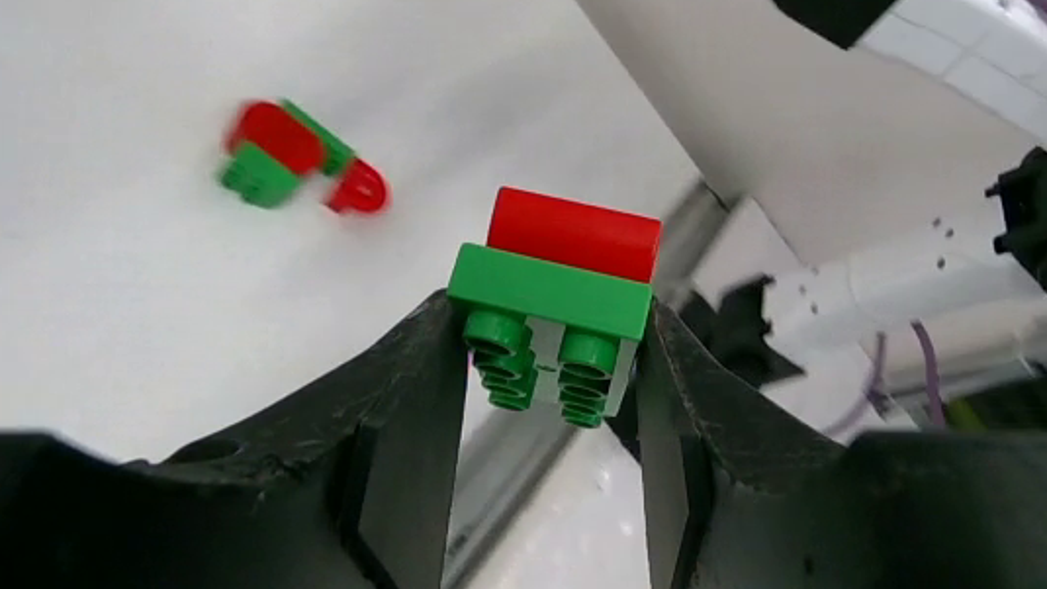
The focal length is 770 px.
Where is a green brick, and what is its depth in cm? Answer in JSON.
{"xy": [601, 304], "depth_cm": 12.2}
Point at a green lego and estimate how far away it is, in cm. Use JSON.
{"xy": [552, 329], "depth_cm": 12.5}
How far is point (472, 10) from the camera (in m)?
0.758
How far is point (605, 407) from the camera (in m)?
0.155
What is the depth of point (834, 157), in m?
0.862
